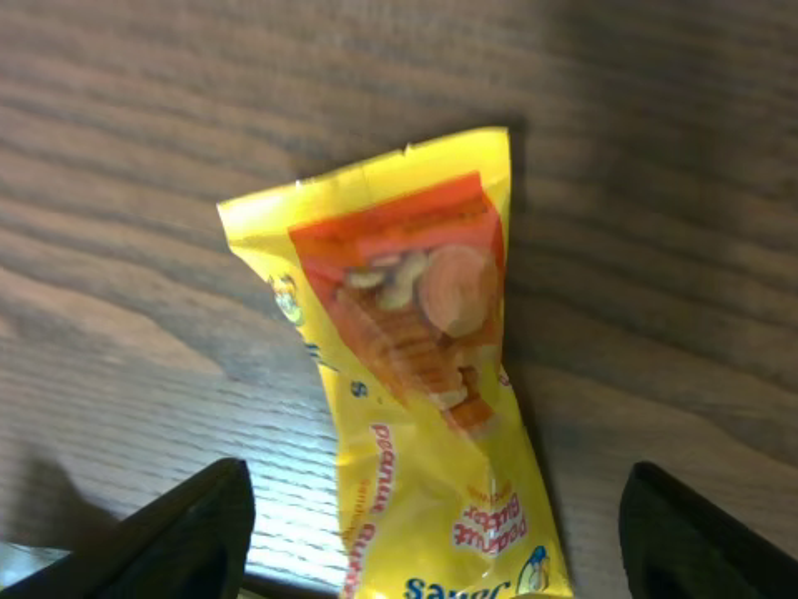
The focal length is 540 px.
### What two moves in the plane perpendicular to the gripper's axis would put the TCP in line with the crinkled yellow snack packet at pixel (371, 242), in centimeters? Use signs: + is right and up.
[-1.2, 3.2]

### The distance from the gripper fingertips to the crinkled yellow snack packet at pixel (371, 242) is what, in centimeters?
5.2

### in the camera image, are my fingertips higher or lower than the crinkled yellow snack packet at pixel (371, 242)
lower

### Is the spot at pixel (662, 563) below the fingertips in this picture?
yes

